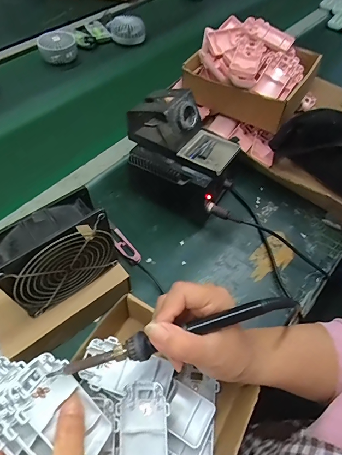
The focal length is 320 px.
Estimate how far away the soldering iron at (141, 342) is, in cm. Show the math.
Edges: (47, 377), (277, 297)
Actual span across the line of sight ≈ 20.0 cm
Apparent span = √((277 − 47)² + (377 − 297)²) = 244 px
Depth = focal length × actual span ÷ apparent span = 320 × 20.0 ÷ 244 = 26.2 cm
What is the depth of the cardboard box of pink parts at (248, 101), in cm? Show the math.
Edges: (181, 70), (318, 70)
Actual span across the line of sight ≈ 26.5 cm
Apparent span = 318 − 181 = 137 px
Depth = focal length × actual span ÷ apparent span = 320 × 26.5 ÷ 137 = 61.9 cm
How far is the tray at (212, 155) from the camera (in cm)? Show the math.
Edges: (176, 155), (239, 147)
Actual span across the line of sight ≈ 9.5 cm
Apparent span = √((239 − 176)² + (155 − 147)²) = 64 px
Depth = focal length × actual span ÷ apparent span = 320 × 9.5 ÷ 64 = 47.5 cm
